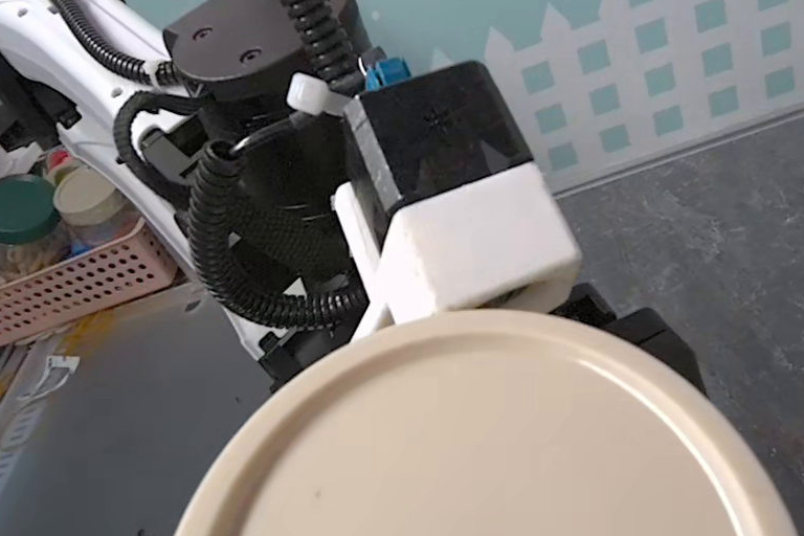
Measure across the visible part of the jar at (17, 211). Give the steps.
Physical span ≈ 10.7 cm
Endpoints: (6, 178), (37, 271)
Span in the image = √((37 − 6)² + (271 − 178)²) = 98 px
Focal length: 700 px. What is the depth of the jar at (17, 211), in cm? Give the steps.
Depth = focal length × physical span / span in the image = 700 × 10.7 / 98 = 76.4 cm
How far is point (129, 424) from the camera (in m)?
0.710
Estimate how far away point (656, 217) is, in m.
0.655
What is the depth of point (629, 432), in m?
0.107
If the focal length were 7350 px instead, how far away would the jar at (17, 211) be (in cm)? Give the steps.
Depth = focal length × physical span / span in the image = 7350 × 10.7 / 98 = 802.5 cm
